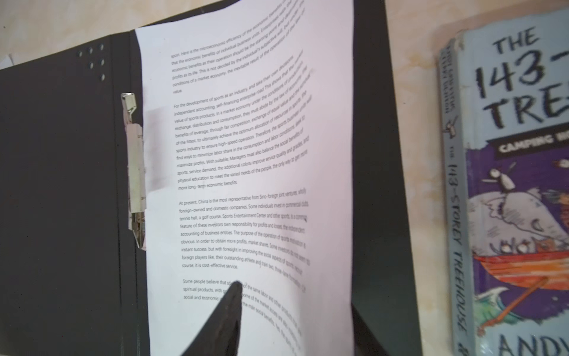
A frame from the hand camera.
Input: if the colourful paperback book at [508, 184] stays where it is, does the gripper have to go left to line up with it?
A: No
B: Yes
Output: A
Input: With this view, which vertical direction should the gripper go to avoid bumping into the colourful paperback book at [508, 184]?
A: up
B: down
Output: B
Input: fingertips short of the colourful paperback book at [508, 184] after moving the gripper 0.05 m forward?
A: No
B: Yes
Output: A
